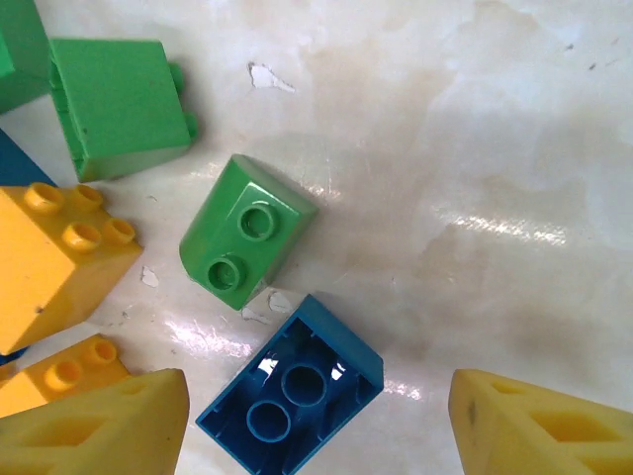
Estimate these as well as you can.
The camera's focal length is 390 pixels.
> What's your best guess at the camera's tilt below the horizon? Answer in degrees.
approx. 79°
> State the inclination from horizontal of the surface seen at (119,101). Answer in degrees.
approx. 46°
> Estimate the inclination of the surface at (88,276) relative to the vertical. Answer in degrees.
approx. 1°
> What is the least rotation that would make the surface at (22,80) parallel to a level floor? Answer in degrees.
approx. 84°
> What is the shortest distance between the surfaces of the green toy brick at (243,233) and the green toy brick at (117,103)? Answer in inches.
approx. 0.6 inches
